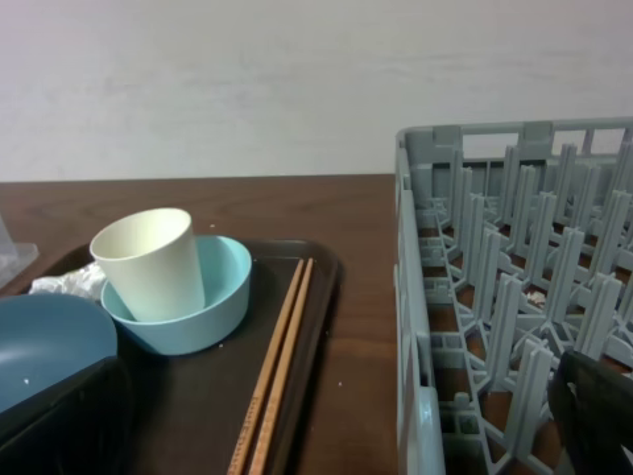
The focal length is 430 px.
[request] In image terms, is the black tray near (193, 388) left of the end effector?
[reply] Yes
[request] What's the approach-axis offset to the cup near (166, 271) from the fingertips? A rough figure will do.
[reply] 20 centimeters
[request] What is the projected distance from the fingertips to the black tray near (193, 388) along the approach direction? A rough figure will do.
[reply] 16 centimeters
[request] What lateral offset do the fingertips have to make up to be aligned with the cup near (166, 271)? A rough figure will do.
[reply] Left 12 centimeters
